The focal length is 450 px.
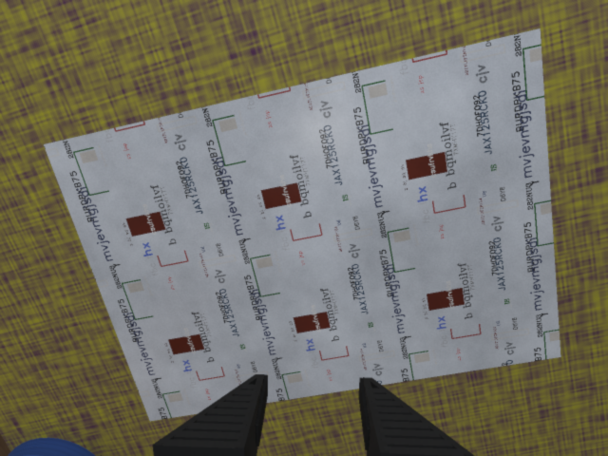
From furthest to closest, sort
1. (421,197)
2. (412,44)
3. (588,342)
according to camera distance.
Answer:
1. (588,342)
2. (421,197)
3. (412,44)

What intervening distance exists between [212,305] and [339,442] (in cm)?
14.2

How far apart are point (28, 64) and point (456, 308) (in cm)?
30.4

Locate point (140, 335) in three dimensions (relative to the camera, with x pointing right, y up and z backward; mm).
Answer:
(-115, -76, -312)

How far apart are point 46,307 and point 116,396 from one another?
3.26 inches

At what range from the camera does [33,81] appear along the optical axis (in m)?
0.264

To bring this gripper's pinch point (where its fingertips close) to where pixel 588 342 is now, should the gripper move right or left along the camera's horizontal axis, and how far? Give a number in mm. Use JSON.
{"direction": "right", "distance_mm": 187}

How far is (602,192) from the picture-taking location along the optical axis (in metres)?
0.268

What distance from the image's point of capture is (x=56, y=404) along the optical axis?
0.333m

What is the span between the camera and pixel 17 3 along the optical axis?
25.1 centimetres

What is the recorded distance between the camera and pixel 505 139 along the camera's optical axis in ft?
0.856

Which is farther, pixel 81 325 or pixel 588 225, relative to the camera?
pixel 81 325

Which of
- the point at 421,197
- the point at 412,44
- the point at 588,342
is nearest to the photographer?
the point at 412,44

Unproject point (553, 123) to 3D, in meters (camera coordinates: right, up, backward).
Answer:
(0.144, 0.060, -0.258)

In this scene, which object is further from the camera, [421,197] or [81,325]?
[81,325]

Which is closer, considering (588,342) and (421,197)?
(421,197)

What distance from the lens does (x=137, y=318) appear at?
308 millimetres

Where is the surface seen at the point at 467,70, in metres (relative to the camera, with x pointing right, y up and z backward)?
(0.092, 0.089, -0.251)

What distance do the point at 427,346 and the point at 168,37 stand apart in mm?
254

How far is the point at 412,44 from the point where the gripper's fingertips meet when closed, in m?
0.189

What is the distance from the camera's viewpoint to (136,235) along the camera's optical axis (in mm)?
290

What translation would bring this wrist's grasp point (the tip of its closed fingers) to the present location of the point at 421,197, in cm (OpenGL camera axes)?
(6.8, 8.2, -9.6)

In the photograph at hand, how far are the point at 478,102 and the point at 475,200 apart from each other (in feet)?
0.192

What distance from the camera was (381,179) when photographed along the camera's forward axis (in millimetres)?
271

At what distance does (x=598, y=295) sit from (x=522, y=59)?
15.9 centimetres

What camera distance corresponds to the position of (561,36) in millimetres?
244
